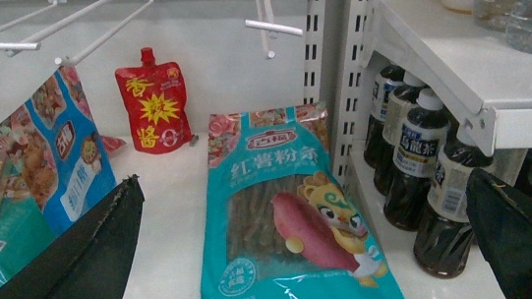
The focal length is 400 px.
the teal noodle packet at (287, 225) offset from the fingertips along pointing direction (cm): 23.7
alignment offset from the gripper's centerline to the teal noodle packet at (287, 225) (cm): right: 1.6 / down: 27.1
